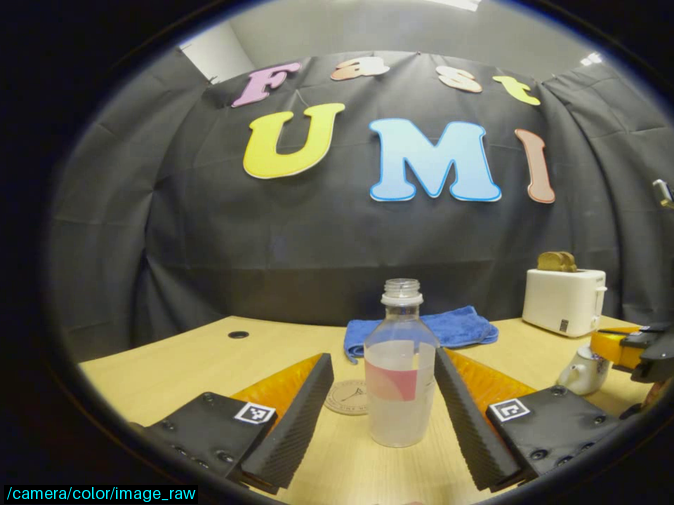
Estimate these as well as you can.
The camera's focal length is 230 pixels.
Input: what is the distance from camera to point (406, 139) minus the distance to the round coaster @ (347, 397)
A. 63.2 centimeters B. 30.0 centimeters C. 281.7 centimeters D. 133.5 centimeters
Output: B. 30.0 centimeters
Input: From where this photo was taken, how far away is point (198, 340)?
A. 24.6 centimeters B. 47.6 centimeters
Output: B. 47.6 centimeters
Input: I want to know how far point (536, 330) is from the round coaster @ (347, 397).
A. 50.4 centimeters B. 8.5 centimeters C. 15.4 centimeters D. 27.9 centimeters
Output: A. 50.4 centimeters
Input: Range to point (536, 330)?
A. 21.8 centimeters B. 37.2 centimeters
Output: B. 37.2 centimeters
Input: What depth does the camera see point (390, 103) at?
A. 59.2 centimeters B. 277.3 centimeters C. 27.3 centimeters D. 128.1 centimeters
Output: A. 59.2 centimeters
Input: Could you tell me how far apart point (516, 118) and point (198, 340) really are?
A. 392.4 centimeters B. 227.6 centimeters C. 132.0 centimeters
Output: C. 132.0 centimeters
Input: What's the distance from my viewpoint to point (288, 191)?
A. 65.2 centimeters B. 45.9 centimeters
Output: A. 65.2 centimeters
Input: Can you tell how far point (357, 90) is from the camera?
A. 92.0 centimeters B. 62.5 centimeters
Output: B. 62.5 centimeters
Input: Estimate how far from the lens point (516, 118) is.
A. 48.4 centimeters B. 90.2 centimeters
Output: A. 48.4 centimeters
